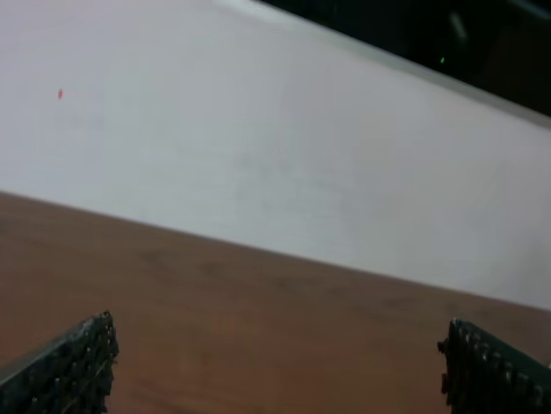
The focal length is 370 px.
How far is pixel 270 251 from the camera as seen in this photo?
0.663 meters

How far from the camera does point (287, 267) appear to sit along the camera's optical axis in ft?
2.056

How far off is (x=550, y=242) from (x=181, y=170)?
2.521 feet

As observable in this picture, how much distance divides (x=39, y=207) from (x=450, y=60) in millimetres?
689

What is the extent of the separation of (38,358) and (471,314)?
0.755 metres

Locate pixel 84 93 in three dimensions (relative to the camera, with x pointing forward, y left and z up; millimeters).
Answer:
(535, 270, 160)

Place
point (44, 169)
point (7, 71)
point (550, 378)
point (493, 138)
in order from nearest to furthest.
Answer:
1. point (550, 378)
2. point (7, 71)
3. point (44, 169)
4. point (493, 138)

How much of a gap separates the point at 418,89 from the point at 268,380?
1.645 ft

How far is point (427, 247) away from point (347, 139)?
0.928 ft

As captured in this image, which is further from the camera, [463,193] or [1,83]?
[463,193]

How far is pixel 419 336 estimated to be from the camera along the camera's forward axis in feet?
1.800

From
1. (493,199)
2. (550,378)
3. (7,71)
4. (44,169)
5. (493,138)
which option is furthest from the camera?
(493,199)

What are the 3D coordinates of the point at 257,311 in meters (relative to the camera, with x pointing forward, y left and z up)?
(0.484, 0.023, -0.134)

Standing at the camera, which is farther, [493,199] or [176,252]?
[493,199]

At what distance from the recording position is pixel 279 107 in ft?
1.917

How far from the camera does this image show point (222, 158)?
0.597 m

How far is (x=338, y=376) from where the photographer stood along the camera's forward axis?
0.415 m

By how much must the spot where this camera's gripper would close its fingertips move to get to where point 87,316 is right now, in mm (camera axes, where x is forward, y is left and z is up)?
(287, 192, -77)

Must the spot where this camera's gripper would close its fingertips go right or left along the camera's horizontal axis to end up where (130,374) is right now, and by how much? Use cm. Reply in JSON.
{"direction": "left", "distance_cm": 13.1}

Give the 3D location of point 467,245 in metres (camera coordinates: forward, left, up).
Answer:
(0.737, -0.389, -0.078)

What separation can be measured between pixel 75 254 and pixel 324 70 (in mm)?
436

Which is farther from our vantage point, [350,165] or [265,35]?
[350,165]

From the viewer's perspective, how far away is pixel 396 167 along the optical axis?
2.137 ft

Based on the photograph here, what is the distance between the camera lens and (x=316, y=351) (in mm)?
443

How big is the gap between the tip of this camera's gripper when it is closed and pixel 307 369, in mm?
349

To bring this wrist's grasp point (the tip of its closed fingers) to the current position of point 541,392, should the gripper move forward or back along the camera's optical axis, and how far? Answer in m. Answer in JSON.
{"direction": "back", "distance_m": 0.036}

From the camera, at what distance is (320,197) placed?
25.50 inches
